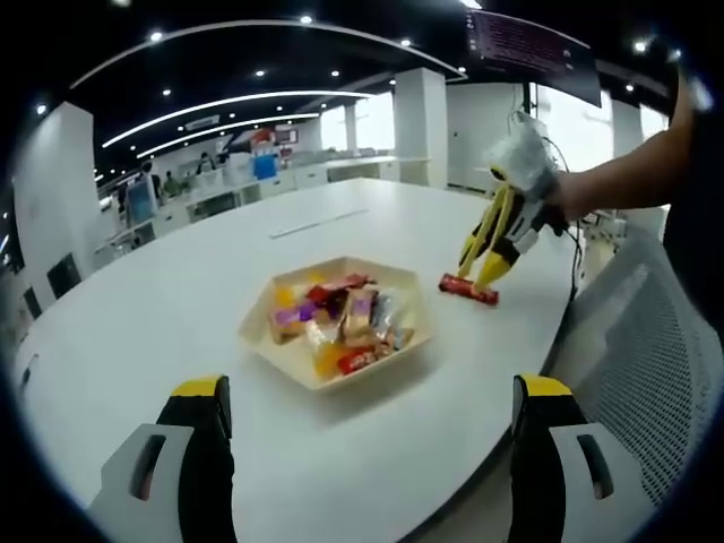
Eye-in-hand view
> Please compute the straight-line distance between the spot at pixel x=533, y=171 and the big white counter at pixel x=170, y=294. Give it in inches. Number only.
24.1
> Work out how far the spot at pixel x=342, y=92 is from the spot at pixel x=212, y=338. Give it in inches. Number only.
250.5
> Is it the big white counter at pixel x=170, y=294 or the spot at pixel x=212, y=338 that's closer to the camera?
spot at pixel x=212, y=338
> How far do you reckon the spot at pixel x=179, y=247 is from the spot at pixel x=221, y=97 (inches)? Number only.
202.1
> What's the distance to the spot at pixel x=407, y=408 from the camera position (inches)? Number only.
7.0
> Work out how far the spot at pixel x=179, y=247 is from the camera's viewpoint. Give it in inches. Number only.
23.4
